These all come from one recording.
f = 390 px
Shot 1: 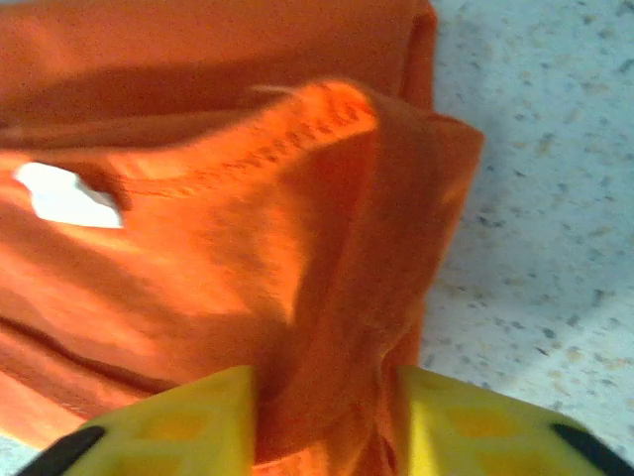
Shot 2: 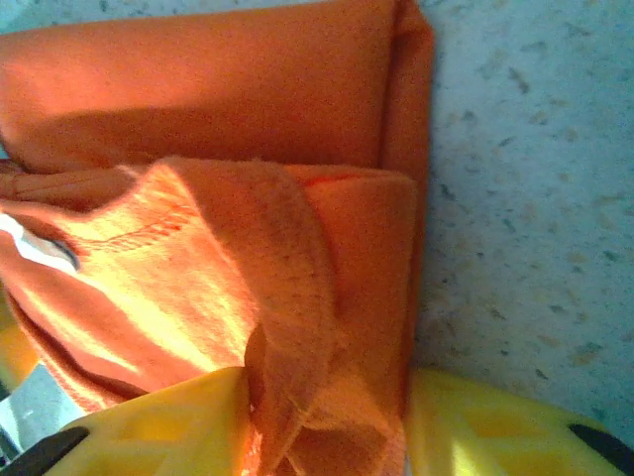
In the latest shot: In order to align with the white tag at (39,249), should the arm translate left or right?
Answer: Left.
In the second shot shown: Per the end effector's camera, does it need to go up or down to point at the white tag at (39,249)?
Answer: Up.
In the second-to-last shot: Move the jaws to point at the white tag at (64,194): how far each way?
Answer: Left: 6.7 cm; up: 3.9 cm.
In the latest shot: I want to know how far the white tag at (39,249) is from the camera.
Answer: 10.0 cm.
